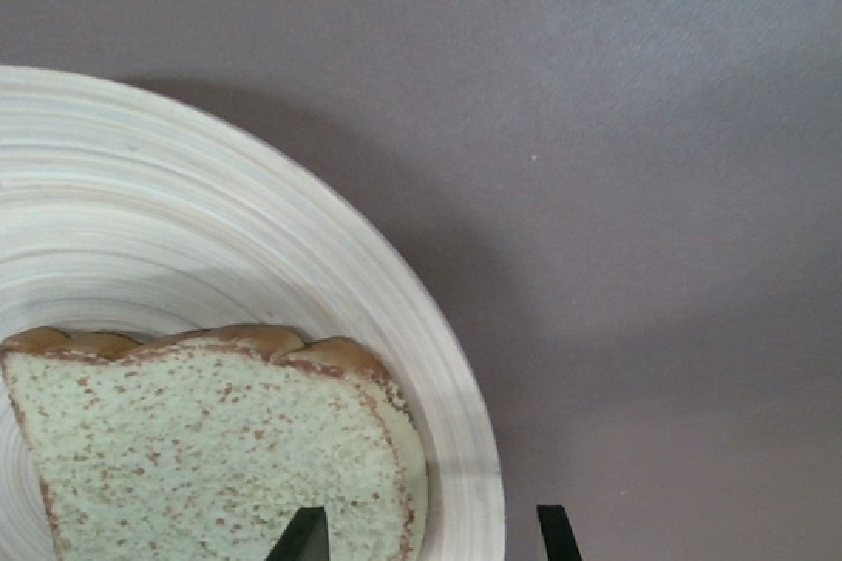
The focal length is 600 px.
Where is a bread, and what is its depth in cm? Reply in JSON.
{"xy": [179, 448], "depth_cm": 21.1}
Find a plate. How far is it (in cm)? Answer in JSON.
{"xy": [132, 214], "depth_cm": 19.6}
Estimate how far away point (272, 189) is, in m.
0.184
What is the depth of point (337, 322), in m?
0.203
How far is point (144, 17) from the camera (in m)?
0.202
